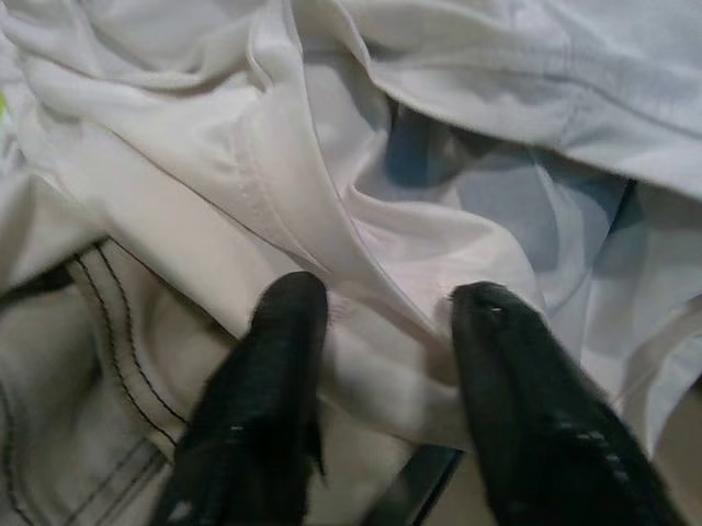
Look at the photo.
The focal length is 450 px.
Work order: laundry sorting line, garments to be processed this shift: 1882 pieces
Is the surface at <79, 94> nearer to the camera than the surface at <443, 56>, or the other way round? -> surface at <443, 56>
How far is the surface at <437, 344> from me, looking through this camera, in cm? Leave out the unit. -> 10.5
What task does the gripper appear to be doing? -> Handling or picking up fabric
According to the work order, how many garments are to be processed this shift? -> The work order lists 1882 pieces to be processed this shift.
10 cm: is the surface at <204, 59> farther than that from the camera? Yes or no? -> Yes.
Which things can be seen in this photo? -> Black gripper fingers, white fabric, beige stitched fabric
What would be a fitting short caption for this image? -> Gripper reaching into a pile of fabric
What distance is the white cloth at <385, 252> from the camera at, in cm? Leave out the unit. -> 11.8
